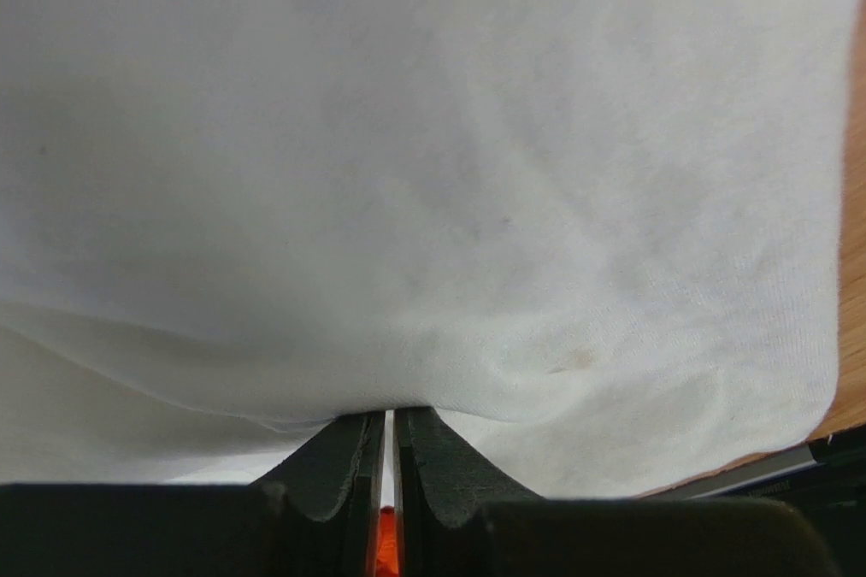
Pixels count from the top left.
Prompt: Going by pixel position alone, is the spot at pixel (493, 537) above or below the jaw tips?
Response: below

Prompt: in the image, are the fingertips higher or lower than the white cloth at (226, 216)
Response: lower

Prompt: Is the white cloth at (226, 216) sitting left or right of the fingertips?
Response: left

